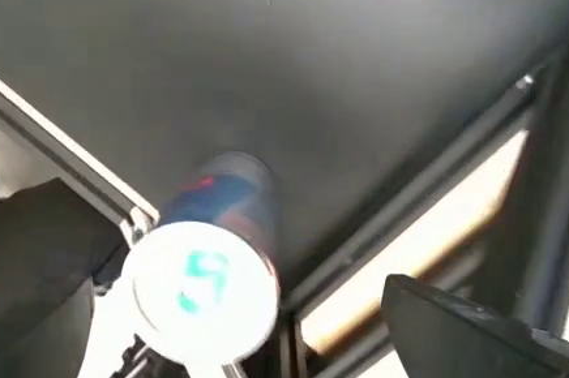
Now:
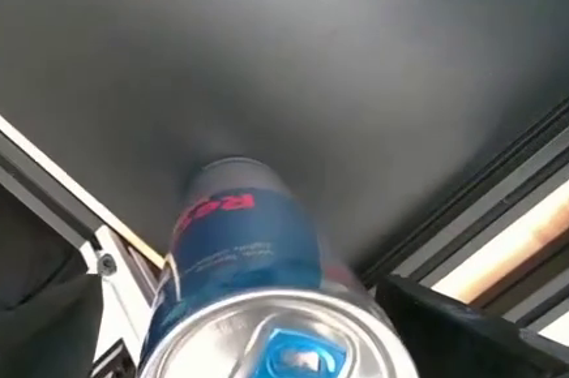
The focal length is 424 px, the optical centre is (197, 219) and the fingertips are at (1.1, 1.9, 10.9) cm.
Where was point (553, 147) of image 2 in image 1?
[461, 145]
